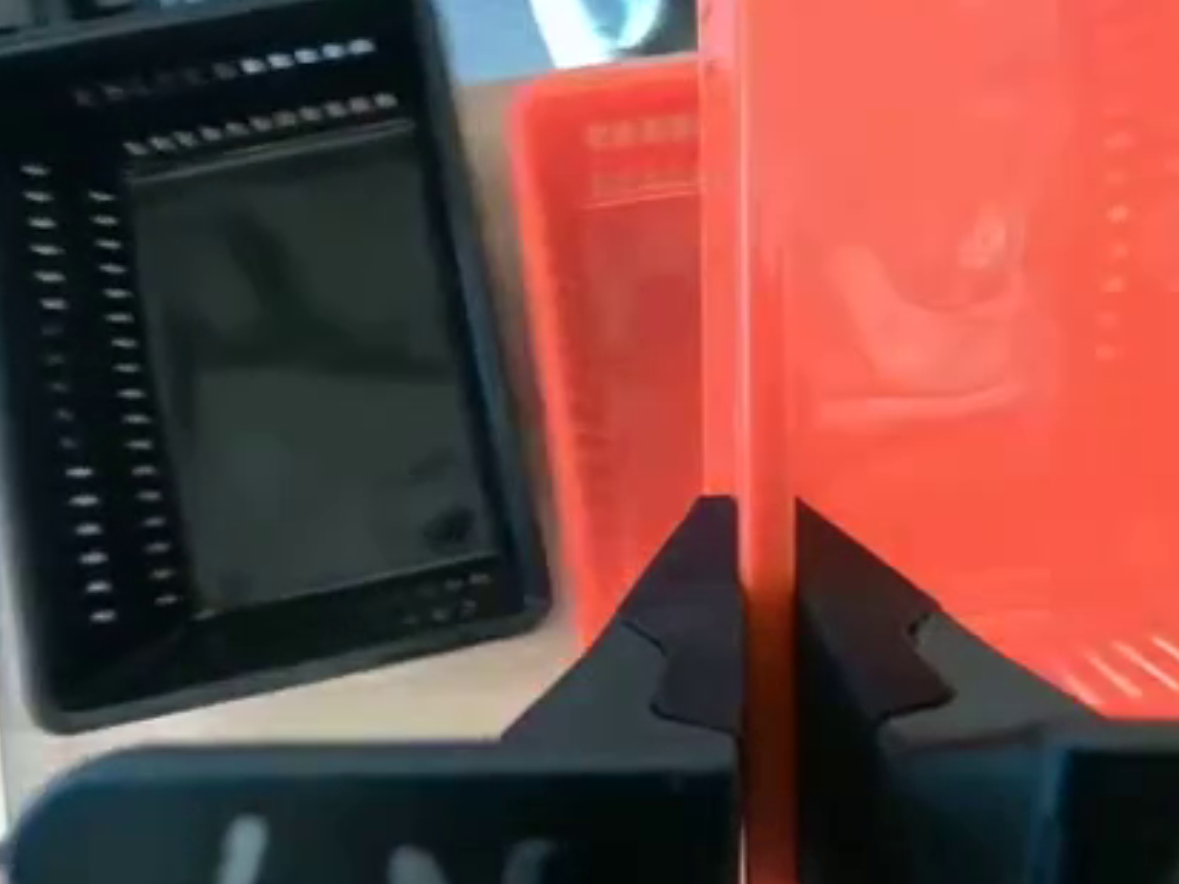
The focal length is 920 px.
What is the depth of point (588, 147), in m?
0.226
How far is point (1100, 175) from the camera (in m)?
0.184
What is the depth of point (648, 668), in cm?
6.4
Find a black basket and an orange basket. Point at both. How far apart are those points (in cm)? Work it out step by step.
Black basket: pixel (284, 81), depth ≈ 25.6 cm
Orange basket: pixel (602, 121), depth ≈ 22.0 cm
Gap in the image plane ≈ 9.3 cm
Depth gap = 25.6 - 22.0 = 3.6 cm
Straight-line distance = √(gap in the image plane² + depth gap²) = √(9.3² + 3.6²) = 10.0 cm
